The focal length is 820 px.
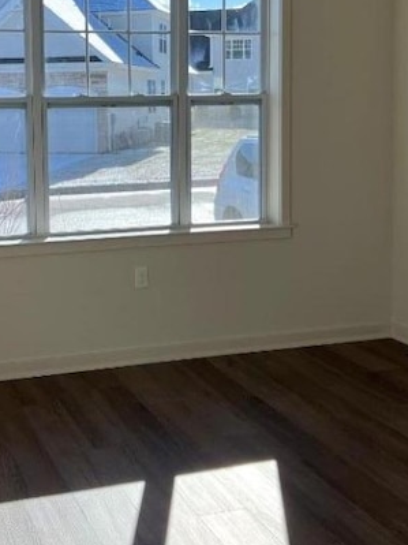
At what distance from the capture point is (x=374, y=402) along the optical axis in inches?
160

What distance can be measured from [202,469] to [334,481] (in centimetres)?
50

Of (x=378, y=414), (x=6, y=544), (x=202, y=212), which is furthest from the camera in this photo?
(x=202, y=212)

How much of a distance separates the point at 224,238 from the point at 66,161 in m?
0.99

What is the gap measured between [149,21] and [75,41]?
1.42ft

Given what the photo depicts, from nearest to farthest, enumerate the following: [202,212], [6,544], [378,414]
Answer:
[6,544] → [378,414] → [202,212]

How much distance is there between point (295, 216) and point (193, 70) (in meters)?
1.03

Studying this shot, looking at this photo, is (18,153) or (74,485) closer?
(74,485)

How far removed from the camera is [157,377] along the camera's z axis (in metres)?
4.32

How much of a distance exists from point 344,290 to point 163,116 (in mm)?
1515

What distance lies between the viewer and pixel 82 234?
14.3ft

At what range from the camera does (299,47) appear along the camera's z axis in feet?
15.0

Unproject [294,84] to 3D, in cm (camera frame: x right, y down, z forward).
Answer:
(51, -107, 459)

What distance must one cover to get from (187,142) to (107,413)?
1.56m

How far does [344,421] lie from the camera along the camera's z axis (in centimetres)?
384

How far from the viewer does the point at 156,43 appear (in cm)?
435

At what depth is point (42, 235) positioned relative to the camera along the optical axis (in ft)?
14.0

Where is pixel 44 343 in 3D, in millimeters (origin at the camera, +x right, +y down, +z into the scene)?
(-839, 368, 4313)

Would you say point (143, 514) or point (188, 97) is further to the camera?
point (188, 97)

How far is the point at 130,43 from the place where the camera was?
429cm

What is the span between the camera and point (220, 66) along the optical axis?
453 cm

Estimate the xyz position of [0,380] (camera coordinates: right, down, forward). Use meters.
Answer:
(-1.04, 0.55, 4.21)

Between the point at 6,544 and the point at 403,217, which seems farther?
the point at 403,217
